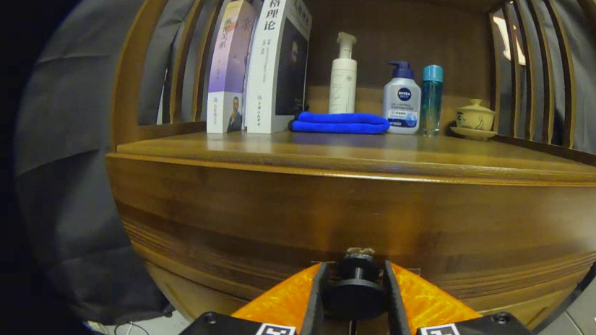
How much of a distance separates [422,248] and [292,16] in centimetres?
37.7

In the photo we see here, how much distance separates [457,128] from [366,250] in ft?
1.122

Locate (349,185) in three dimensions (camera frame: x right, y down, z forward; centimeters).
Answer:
(2.7, 1.1, 12.5)

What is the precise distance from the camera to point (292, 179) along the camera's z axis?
5.36 inches

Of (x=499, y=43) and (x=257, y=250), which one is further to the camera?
(x=499, y=43)

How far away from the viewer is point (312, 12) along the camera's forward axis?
438 millimetres

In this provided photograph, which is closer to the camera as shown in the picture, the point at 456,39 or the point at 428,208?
the point at 428,208

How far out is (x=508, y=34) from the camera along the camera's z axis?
0.239 m

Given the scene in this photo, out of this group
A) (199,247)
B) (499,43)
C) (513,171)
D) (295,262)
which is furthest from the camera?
(499,43)

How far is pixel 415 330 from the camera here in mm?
58

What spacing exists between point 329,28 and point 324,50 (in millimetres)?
67

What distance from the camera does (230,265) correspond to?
0.162 m

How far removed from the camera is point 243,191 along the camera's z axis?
0.481 feet

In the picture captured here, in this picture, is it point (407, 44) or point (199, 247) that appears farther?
point (407, 44)

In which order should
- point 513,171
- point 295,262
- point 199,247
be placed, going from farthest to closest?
point 199,247
point 295,262
point 513,171

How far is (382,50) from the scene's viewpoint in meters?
0.417

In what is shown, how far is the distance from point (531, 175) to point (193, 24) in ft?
1.449

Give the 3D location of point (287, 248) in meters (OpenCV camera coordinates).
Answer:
(-0.009, 0.058, 0.144)

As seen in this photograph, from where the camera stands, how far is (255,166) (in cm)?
14.6

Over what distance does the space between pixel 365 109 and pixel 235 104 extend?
10.50 inches

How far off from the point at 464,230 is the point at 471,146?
16.7cm

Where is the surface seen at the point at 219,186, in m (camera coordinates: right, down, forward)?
(-0.053, 0.014, 0.152)

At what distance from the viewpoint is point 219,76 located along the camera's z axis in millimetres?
297
